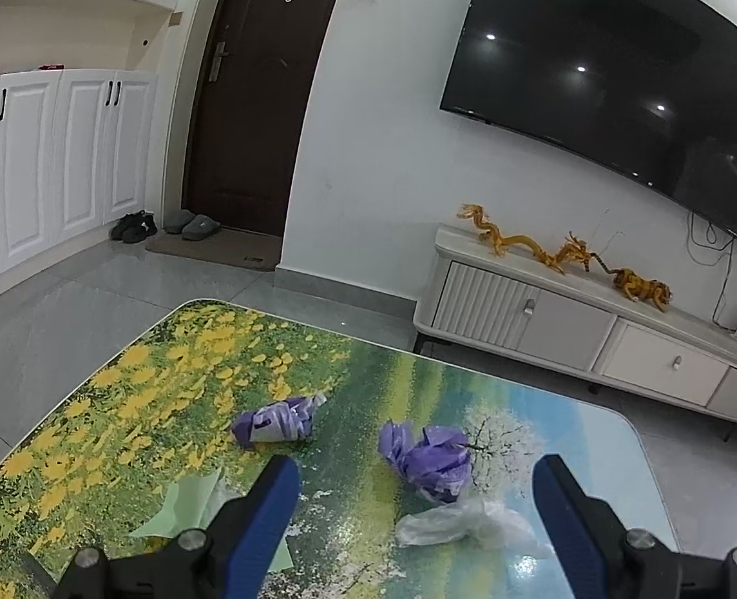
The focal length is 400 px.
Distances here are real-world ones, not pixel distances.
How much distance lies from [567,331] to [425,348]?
0.50m

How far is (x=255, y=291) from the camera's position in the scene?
160.1 centimetres

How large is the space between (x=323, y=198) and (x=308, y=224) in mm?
125

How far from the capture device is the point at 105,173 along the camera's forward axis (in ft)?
5.61

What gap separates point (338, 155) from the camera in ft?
4.67

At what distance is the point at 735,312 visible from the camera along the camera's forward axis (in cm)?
122.8

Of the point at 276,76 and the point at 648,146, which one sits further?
the point at 276,76

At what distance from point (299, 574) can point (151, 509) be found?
0.11m

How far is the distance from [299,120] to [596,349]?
1808 mm

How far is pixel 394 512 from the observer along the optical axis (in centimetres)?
25.5

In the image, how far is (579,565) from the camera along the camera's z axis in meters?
0.06

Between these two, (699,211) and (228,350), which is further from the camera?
(699,211)

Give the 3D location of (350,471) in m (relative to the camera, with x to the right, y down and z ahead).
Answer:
(-0.016, 0.131, 0.285)

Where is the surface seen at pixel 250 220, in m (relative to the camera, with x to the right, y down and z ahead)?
(-0.700, -0.475, 2.253)

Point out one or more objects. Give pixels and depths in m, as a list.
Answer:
- entry door (268, 74): 1.924 m

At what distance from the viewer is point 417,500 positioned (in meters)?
0.27

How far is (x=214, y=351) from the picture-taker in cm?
39.7

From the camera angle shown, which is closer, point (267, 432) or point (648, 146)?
point (267, 432)
